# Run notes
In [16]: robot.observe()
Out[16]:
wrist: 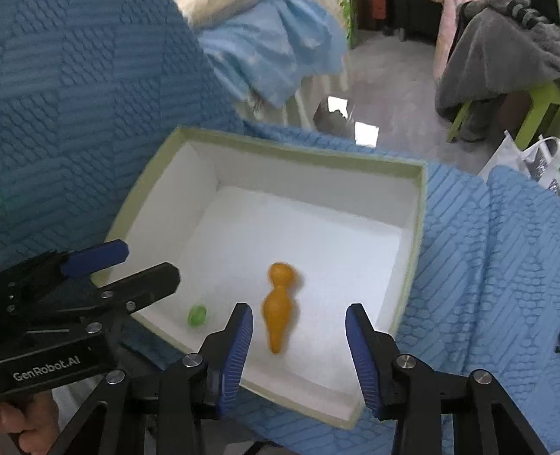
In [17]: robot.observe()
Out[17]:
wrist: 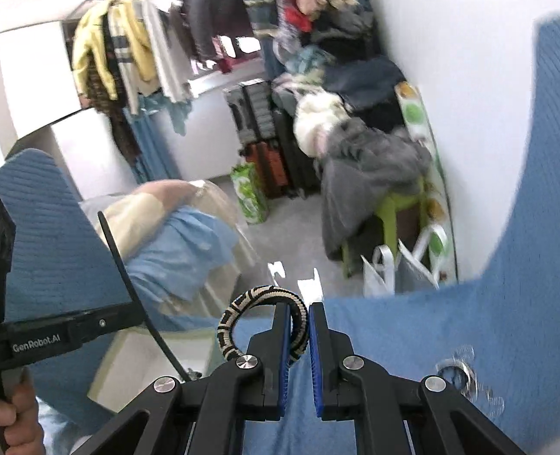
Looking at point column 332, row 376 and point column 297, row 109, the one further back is point column 297, row 109.
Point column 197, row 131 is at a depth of 231 centimetres.
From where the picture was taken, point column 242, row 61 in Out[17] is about 184 centimetres away.
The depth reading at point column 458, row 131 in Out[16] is 71 centimetres.
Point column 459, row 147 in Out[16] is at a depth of 74 centimetres.
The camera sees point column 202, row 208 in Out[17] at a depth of 88 centimetres.
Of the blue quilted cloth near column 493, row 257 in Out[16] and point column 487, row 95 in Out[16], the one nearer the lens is the blue quilted cloth near column 493, row 257 in Out[16].
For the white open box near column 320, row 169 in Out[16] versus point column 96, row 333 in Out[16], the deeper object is the white open box near column 320, row 169 in Out[16].
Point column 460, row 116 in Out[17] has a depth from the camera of 57 centimetres.
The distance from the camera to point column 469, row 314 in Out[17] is 37 centimetres.
